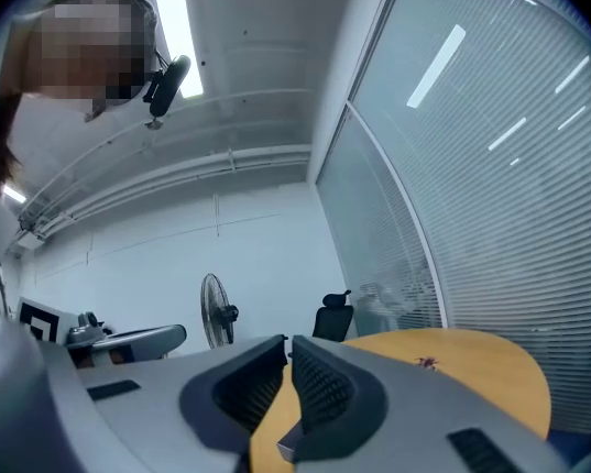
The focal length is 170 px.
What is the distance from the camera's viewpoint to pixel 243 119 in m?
2.154

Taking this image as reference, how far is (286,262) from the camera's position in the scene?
1.961 m

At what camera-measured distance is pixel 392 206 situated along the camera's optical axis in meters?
0.982

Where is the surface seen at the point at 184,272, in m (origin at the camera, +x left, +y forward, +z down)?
(1.407, 1.826, 0.432)

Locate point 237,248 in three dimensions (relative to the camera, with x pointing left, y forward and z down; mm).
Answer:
(727, 1995, 138)

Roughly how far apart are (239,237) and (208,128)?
5.508 feet

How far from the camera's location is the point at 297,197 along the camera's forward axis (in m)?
2.332

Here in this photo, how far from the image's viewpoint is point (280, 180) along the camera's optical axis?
2.438 m

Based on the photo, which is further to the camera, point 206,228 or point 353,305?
point 206,228

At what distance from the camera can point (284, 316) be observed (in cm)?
173.3

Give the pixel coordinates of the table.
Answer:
(466, 367)

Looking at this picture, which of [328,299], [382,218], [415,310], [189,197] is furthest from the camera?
[189,197]

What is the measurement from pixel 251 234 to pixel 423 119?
1960mm

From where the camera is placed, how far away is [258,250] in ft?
6.566

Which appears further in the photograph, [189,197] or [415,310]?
[189,197]

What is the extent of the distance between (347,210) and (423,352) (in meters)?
1.266

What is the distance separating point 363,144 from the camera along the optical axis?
112.9cm

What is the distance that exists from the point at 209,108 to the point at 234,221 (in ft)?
5.695
